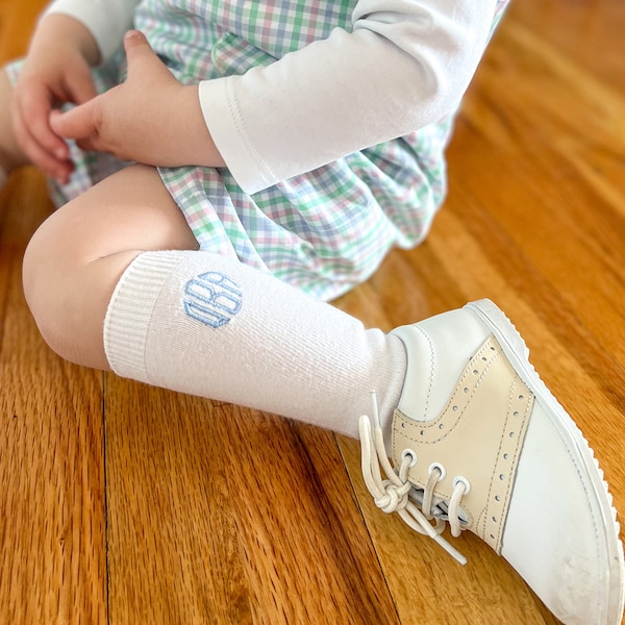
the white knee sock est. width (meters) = 0.056
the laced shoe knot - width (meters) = 0.014
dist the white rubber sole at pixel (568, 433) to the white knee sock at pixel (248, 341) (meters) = 0.136
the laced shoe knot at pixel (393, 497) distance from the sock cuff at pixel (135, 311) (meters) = 0.133
